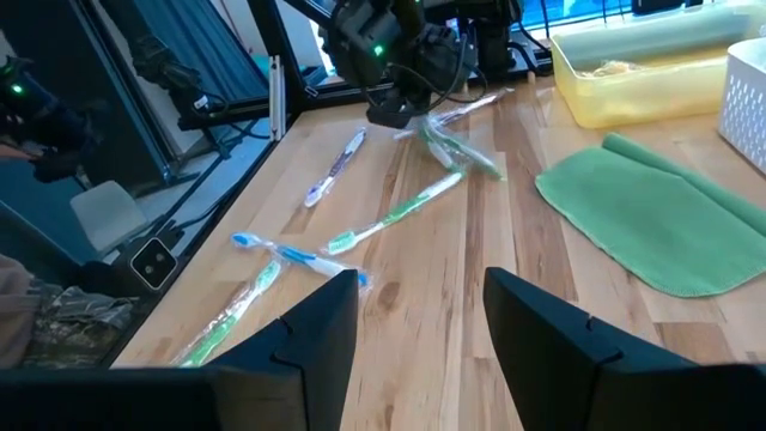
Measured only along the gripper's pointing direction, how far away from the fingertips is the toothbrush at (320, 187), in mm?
Approx. 377 mm.
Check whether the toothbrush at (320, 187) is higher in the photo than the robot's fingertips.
Yes.
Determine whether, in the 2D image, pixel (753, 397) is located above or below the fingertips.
Pixel (753, 397) appears below the fingertips in the 2D image.
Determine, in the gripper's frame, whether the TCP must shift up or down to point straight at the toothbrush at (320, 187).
Go down.
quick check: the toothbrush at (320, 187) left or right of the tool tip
I'd say left.
